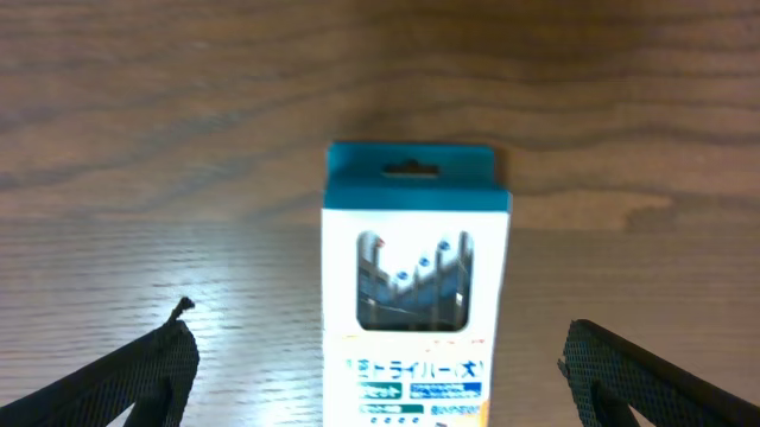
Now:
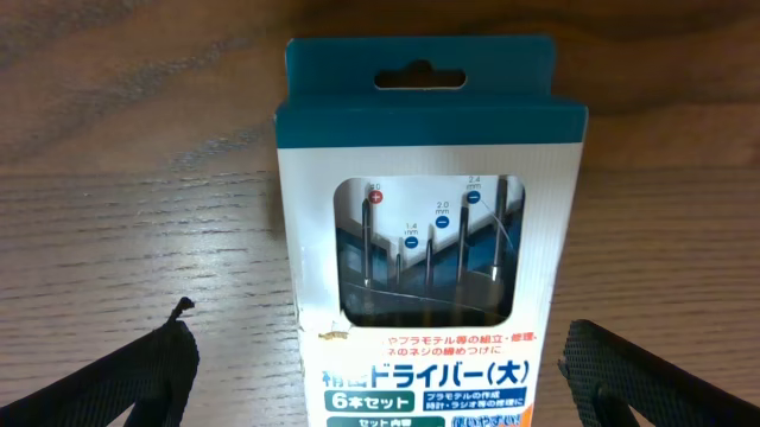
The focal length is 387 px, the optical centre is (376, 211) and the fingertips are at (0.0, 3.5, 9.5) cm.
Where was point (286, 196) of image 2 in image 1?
[325, 241]
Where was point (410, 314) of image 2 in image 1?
[401, 324]
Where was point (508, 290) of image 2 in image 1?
[466, 308]
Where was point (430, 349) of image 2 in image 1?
[414, 349]
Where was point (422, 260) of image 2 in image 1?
[410, 287]
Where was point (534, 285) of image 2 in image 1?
[484, 306]
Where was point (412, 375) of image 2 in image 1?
[402, 369]
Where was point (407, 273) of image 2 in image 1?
[400, 296]
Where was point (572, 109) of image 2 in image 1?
[501, 192]
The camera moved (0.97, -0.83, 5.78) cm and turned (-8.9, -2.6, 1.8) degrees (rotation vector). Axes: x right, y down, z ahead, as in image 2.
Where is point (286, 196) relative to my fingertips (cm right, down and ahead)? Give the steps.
Match in image 1: (325, 241)
Lens distortion: small
Corrected for the turn = (325, 241) rotated by (8.9, 2.6, -1.8) degrees = (343, 182)
Parallax in x = 343 - 286 = 57 px
Pixels from centre = 343 - 376 = -33 px
Depth = (focal length * move right - pixels from centre * move ahead) / parallax = (387 * 0.97 - (-33) * 5.78) / 57 = (375.39 - (-190.74)) / 57 = 566.13 / 57 = 9.9 cm
Right of the camera = (x - centre x) * depth / focal length = (286 - 376) * 9.9 / 387 = -2.3 cm
Down from the camera = (y - centre y) * depth / focal length = (196 - 211) * 9.9 / 387 = -0.4 cm
From the fingertips = (right, down, depth) - fingertips = (-2.3, -0.4, 9.9) - (0.0, 3.5, 9.5) = (-2.3, -3.9, 0.4) cm
Between the fingers? no
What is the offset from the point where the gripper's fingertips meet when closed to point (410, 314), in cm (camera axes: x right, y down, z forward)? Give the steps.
Match in image 1: (401, 324)
Lens distortion: small
Corrected for the turn = (401, 324) rotated by (8.9, 2.6, -1.8) degrees = (420, 260)
Parallax in y = 260 - 314 = -54 px
Pixels from centre = 260 - 211 = 49 px
Depth = (focal length * move down - pixels from centre * move ahead) / parallax = (387 * (-0.83) - 49 * 5.78) / (-54) = (-321.21 - 283.22) / (-54) = -604.43 / (-54) = 11.2 cm
Right of the camera = (x - centre x) * depth / focal length = (410 - 376) * 11.2 / 387 = 1.0 cm
Down from the camera = (y - centre y) * depth / focal length = (314 - 211) * 11.2 / 387 = 3.0 cm
From the fingertips = (right, down, depth) - fingertips = (1.0, 3.0, 11.2) - (0.0, 3.5, 9.5) = (1.0, -0.5, 1.7) cm
Between the fingers? no
